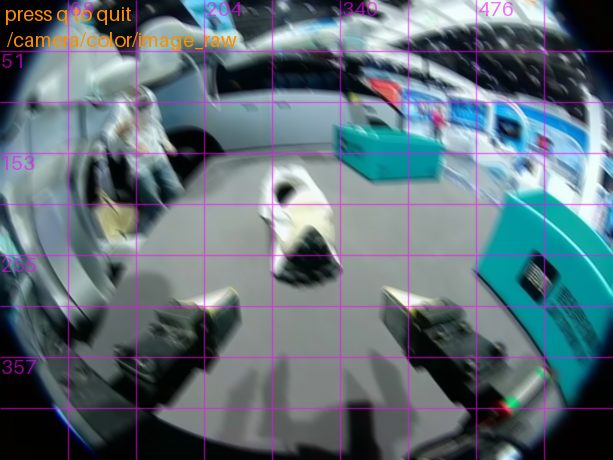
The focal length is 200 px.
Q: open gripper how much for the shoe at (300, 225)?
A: 3.0 inches
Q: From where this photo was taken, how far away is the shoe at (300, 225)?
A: 8.7 inches
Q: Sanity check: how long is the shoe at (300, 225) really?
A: 6.4 inches
